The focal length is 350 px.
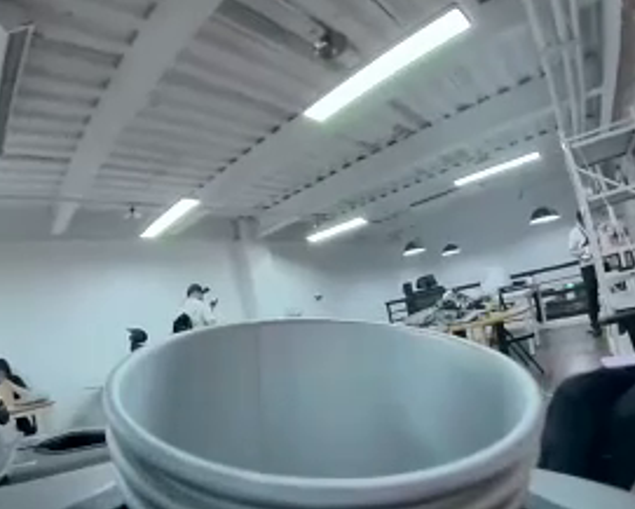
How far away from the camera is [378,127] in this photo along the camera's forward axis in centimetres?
385.0

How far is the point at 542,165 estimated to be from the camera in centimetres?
427.1

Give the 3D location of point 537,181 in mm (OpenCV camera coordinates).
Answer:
(2988, -1035, 4330)

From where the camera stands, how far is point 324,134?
10.869 feet

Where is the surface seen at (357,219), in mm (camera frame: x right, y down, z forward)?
(578, -519, 5135)

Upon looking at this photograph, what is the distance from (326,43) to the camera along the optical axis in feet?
5.608

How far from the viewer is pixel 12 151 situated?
245.5 centimetres

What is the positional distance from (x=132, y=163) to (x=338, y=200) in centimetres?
264.2

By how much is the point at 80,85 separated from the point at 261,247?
3.524 m

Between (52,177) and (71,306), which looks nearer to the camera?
(52,177)

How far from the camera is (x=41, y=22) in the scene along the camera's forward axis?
4.948ft

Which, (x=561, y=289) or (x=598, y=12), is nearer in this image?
(x=598, y=12)

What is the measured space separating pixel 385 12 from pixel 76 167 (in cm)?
288.8

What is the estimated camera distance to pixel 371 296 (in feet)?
17.702

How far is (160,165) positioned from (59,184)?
109.1cm

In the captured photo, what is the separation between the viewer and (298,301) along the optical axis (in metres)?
5.386

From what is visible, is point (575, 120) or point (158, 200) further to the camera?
point (158, 200)
